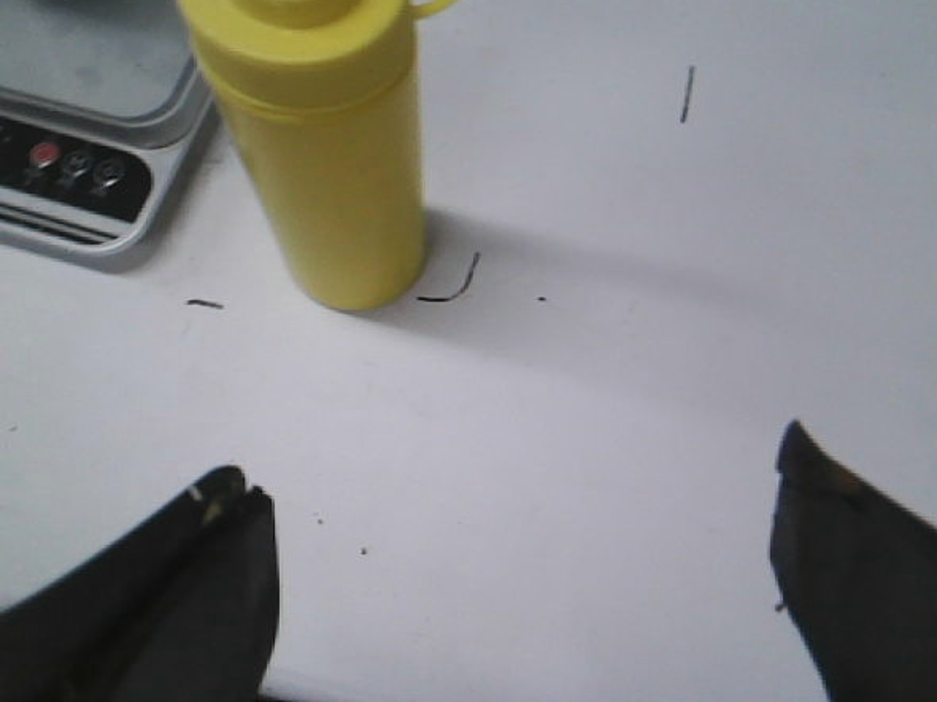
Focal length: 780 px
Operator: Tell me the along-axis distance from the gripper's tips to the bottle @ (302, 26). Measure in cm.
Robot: Roughly 11 cm ahead of the tips.
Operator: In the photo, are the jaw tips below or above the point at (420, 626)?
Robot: In the photo, the jaw tips are above the point at (420, 626).
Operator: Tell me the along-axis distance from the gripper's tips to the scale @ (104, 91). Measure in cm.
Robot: Roughly 25 cm ahead of the tips.
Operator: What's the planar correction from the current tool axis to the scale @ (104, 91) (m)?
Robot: Aligning the claw with the scale @ (104, 91) in the gripper's own frame takes 0.18 m to the left and 0.04 m up.
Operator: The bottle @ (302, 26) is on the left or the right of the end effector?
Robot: Left, as far as I can tell.
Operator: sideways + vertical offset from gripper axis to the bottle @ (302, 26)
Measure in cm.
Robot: It's 5 cm to the left and 7 cm up in the gripper's frame.
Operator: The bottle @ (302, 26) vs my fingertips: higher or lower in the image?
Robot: In the image, the bottle @ (302, 26) appears higher than the fingertips.
